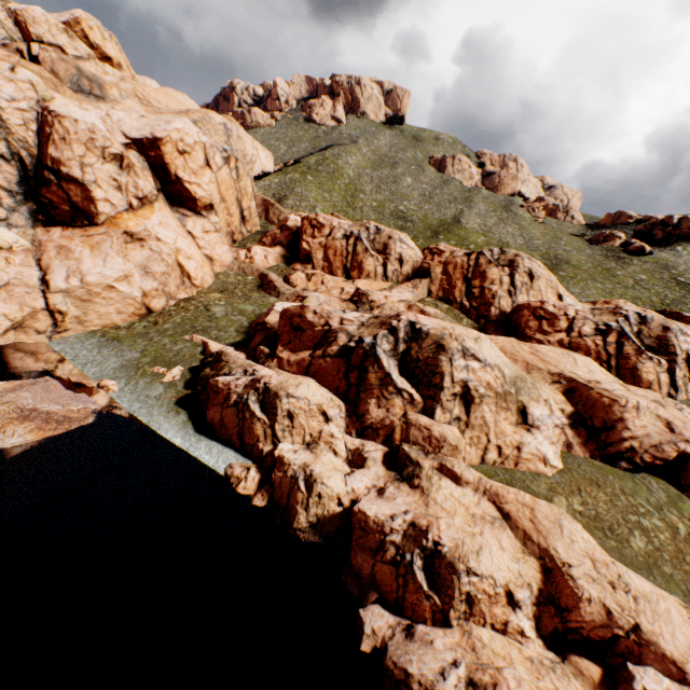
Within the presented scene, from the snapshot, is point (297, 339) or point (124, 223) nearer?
point (297, 339)

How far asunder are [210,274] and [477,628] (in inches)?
1525

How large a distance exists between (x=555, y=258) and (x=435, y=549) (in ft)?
211

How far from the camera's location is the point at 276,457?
19359mm

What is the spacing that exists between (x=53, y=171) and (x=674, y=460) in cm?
5520

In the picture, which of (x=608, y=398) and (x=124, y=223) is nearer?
(x=608, y=398)

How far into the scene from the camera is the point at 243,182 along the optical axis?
4788 centimetres

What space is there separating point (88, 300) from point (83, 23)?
46.9 meters

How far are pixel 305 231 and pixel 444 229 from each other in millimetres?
31371

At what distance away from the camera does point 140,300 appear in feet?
102

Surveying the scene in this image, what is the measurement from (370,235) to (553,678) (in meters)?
43.7

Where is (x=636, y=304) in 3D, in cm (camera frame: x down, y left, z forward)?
(-586, -4229, 5003)

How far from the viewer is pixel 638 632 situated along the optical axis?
42.7ft

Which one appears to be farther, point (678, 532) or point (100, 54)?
point (100, 54)

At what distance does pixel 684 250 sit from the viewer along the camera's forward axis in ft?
212

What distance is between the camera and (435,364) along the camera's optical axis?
70.7ft

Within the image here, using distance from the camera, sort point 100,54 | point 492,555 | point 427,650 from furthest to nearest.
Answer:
point 100,54, point 492,555, point 427,650

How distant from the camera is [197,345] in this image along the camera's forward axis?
2836 cm

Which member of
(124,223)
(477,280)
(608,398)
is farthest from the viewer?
(477,280)

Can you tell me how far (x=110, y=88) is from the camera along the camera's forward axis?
4034 centimetres

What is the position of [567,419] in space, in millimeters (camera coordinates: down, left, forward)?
(5240, -15568, 24125)

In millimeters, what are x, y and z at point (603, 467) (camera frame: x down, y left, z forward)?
(7892, -16653, 22250)

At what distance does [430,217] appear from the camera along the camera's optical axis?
71.6m
